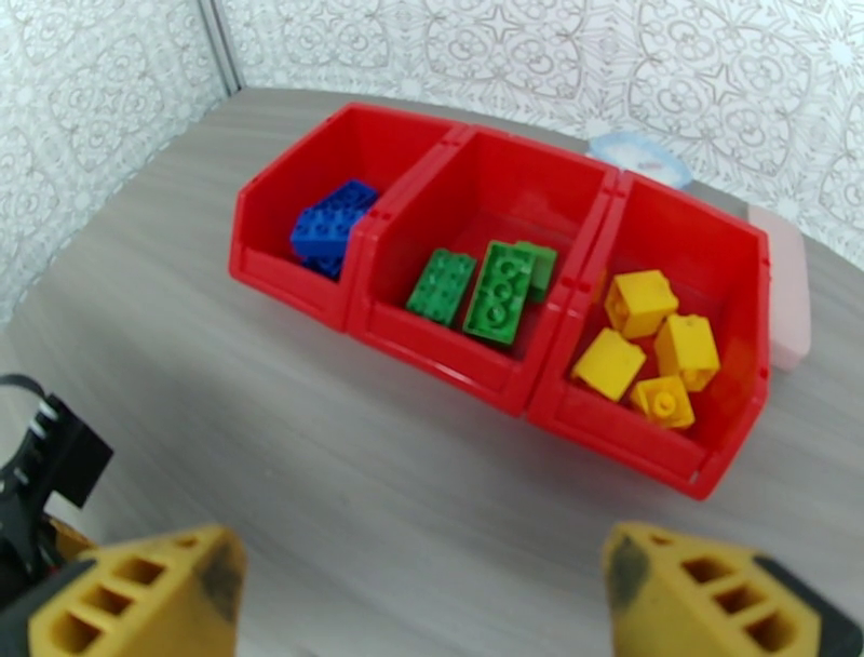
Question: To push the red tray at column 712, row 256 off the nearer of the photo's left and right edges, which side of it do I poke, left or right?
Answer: left

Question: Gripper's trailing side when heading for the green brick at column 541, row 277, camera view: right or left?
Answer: left

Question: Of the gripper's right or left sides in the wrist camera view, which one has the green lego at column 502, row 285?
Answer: right

